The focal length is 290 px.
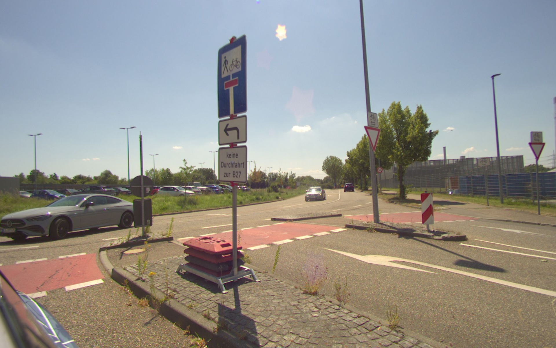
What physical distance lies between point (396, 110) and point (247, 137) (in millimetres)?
21465

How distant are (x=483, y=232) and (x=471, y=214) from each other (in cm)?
604

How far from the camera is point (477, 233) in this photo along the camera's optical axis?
746 cm

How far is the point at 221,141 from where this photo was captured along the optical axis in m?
3.79

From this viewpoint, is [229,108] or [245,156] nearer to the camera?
[245,156]

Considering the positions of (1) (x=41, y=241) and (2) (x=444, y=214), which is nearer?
(1) (x=41, y=241)

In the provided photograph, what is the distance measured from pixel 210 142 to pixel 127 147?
146 feet

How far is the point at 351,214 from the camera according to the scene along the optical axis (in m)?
13.3

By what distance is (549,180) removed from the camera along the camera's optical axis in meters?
31.9

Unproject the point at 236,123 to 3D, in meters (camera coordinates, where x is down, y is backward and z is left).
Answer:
(-0.57, -3.42, 0.44)

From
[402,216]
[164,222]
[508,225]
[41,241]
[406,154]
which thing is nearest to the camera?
[41,241]

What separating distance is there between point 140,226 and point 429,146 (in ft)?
64.6

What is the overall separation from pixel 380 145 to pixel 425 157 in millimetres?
3266

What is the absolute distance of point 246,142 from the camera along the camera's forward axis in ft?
12.4

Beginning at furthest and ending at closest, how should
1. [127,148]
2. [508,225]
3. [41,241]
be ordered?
1. [127,148]
2. [508,225]
3. [41,241]

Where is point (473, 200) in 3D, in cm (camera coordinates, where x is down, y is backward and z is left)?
(177, -1946, -1347)

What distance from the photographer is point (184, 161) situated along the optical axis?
2511 centimetres

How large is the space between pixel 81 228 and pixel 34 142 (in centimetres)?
4845

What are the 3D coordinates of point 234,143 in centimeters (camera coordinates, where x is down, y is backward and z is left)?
(-34, -344, 47)

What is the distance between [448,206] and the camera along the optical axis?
52.8 ft

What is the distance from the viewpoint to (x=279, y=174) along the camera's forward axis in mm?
53728

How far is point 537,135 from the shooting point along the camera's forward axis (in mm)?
11985

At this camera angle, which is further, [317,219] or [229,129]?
[317,219]
